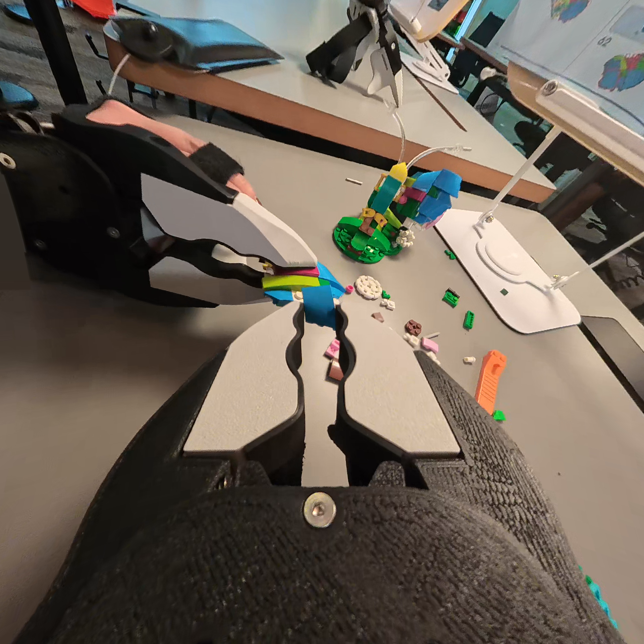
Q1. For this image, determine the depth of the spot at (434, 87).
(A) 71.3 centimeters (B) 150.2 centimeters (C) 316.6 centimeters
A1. (A) 71.3 centimeters

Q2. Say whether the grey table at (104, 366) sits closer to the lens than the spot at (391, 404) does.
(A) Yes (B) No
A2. (B) No

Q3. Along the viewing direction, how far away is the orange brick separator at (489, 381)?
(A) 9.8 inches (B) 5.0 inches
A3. (A) 9.8 inches

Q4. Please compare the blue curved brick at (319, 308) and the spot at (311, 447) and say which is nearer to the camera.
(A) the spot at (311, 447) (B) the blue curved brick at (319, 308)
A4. (B) the blue curved brick at (319, 308)

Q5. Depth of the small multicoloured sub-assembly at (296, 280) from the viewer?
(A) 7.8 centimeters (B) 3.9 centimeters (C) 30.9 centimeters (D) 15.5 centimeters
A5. (D) 15.5 centimeters

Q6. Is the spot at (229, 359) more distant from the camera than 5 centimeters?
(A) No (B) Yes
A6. (B) Yes

